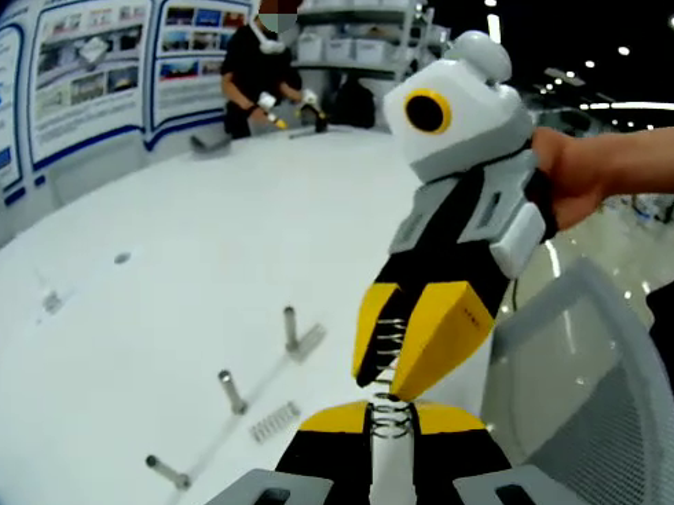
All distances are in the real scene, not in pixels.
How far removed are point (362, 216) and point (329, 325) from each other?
32.3cm

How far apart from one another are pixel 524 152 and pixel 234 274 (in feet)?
1.314

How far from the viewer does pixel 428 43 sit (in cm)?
249.7

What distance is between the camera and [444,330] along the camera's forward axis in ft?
0.311

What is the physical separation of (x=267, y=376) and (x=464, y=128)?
11.11 inches

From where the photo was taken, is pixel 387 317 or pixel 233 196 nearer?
pixel 387 317

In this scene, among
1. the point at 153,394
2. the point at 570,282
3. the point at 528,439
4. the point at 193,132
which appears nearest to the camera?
the point at 528,439

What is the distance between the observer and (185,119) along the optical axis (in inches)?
79.88

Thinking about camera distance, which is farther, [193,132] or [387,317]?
[193,132]

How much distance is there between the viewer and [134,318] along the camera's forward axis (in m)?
0.325

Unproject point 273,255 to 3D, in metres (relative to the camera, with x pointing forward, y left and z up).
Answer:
(0.474, 0.106, -0.004)

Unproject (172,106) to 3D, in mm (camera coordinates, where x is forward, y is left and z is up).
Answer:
(1863, 1362, 1156)

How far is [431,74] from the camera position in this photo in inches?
5.01

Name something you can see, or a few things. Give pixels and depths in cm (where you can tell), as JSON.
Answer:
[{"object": "mesh chair", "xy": [585, 370]}, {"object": "person", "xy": [270, 59], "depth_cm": 124.1}]

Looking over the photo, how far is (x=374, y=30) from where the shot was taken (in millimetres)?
2975

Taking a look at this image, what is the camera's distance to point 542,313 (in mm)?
288

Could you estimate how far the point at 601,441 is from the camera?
0.124 metres

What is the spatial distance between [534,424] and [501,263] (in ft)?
0.786
